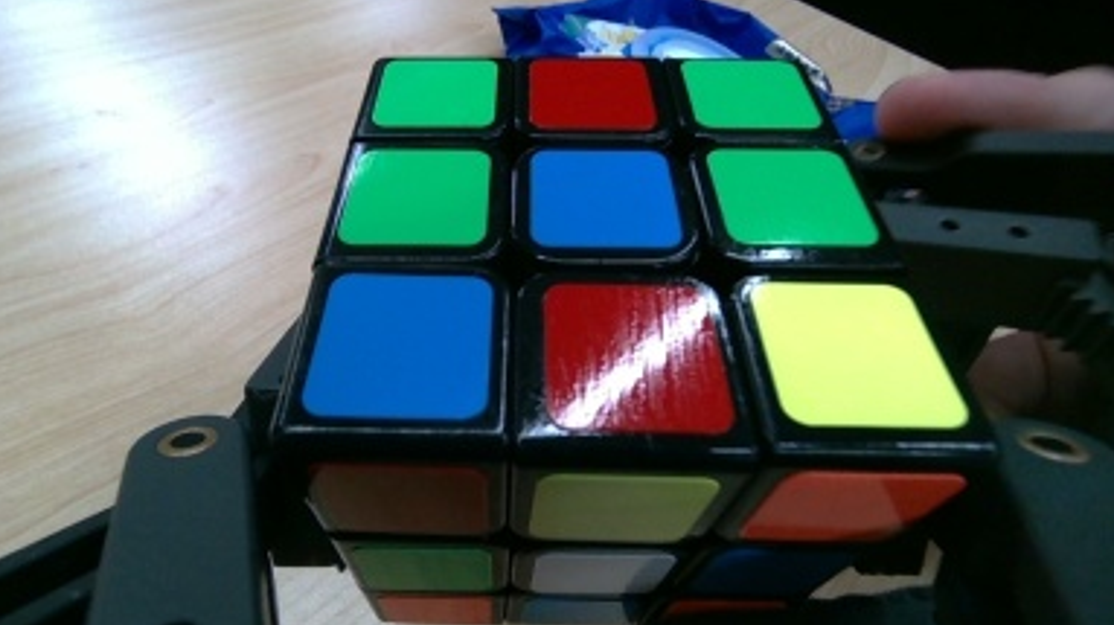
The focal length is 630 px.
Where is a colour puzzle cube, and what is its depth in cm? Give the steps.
Position in the image: (626, 408)
Endpoints: (298, 341), (935, 341)
Size in the image = 935 − 298 = 637 px
Real size ≈ 6.6 cm
Distance = focal length × real size / size in the image = 630 × 6.6 / 637 = 6.5 cm
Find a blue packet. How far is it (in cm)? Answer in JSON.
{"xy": [620, 27], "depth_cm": 30.8}
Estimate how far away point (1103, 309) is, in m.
0.099
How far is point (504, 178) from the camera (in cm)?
7.9
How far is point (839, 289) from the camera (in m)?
0.069
